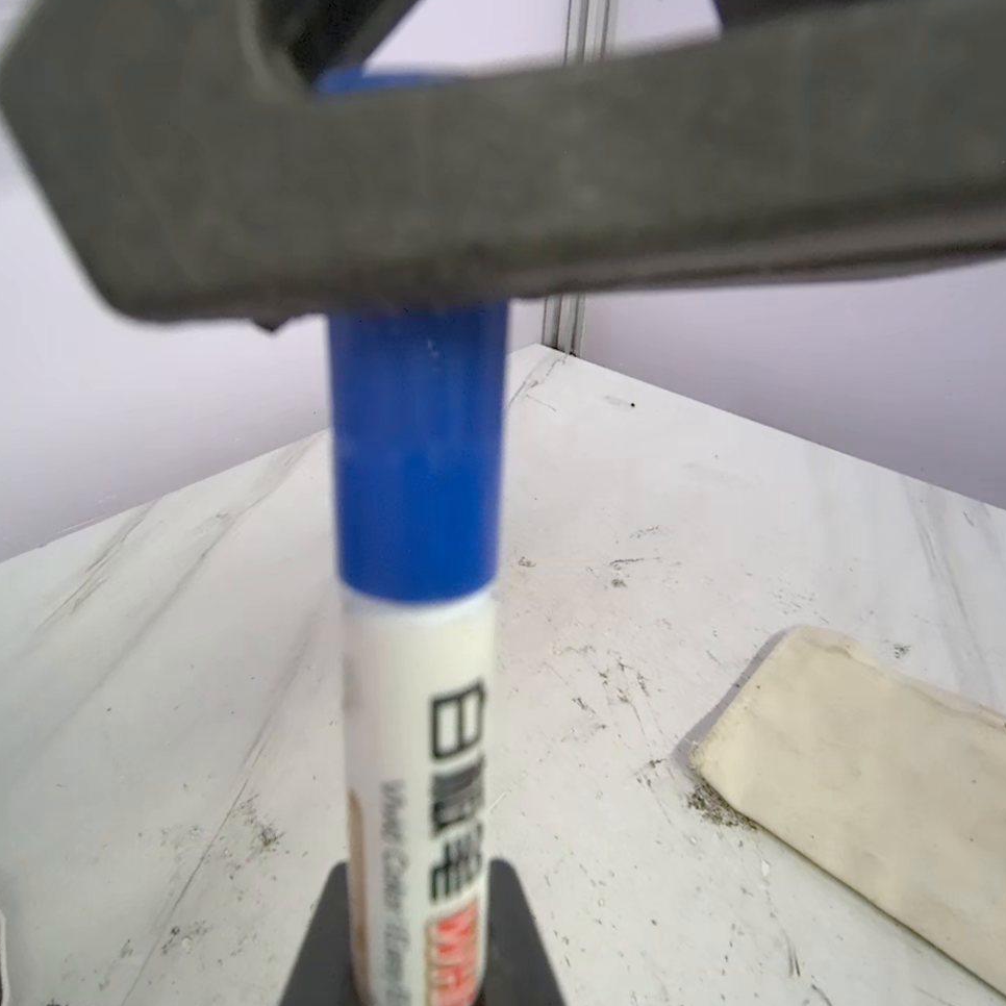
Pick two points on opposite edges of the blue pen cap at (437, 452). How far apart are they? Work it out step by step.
Actual span ≈ 1.1 cm
Opposite edges: (334, 456), (500, 450)
Apparent span = √((500 - 334)² + (456 - 450)²) = 166 px
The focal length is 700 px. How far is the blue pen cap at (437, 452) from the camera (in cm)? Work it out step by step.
Depth = focal length × actual span / apparent span = 700 × 1.1 / 166 = 4.6 cm
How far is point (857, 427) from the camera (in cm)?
58.5
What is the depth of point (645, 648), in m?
0.372
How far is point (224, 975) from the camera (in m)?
0.243
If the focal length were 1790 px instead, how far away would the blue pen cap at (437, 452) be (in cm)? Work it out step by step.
Depth = focal length × actual span / apparent span = 1790 × 1.1 / 166 = 11.9 cm
